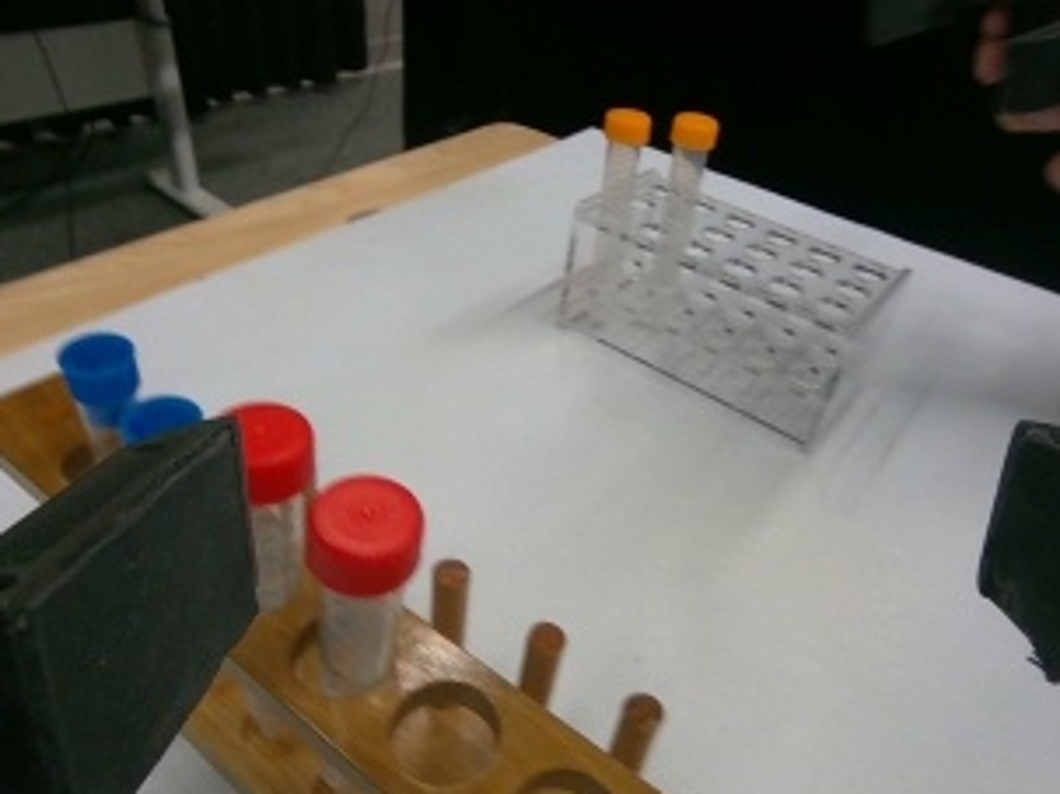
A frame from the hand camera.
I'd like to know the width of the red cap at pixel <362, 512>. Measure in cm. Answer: 1.9 centimetres.
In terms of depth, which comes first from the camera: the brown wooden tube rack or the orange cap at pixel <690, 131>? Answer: The brown wooden tube rack.
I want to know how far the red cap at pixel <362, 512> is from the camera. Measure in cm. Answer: 13.7 centimetres.
